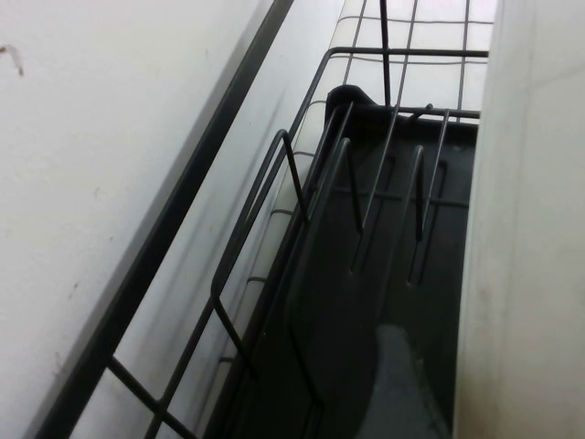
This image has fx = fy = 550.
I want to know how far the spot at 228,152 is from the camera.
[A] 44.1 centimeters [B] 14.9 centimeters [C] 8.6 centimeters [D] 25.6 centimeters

D

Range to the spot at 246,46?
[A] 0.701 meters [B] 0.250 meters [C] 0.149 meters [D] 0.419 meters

B

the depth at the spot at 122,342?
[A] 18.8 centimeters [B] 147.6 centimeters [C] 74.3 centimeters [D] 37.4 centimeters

A

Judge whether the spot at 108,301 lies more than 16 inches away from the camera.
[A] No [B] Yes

A

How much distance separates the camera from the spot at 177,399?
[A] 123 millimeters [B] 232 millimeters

B

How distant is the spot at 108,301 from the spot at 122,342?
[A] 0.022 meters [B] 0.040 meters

A

